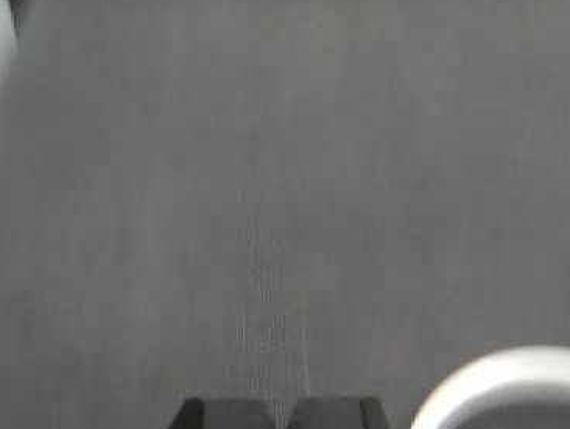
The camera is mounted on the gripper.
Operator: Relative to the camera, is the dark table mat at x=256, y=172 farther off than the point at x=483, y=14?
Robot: No
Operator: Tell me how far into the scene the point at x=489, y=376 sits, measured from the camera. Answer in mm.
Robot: That's 405 millimeters.
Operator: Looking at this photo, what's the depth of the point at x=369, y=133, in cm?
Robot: Maybe 55.9 centimeters.
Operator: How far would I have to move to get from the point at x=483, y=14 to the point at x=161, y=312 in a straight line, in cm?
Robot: Just about 41.1 centimeters.
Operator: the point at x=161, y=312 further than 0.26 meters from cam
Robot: Yes
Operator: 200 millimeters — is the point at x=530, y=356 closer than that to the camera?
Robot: No
